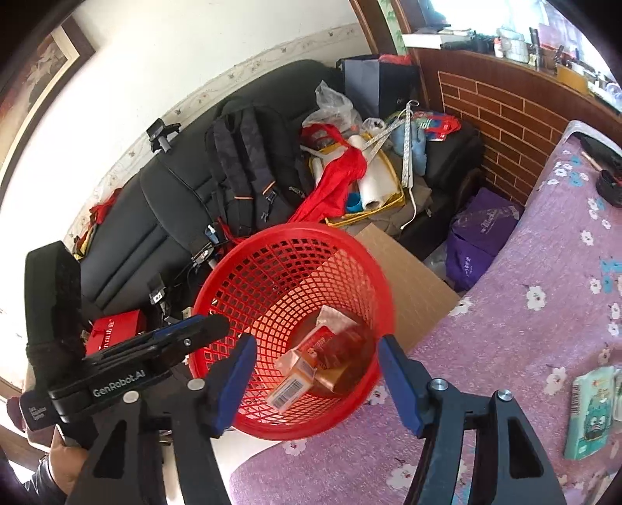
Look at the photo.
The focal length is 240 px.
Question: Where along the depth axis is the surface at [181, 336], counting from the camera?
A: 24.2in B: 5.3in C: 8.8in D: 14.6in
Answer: B: 5.3in

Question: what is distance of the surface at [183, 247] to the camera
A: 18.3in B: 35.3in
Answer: B: 35.3in

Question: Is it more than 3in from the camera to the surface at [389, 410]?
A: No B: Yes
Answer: B: Yes

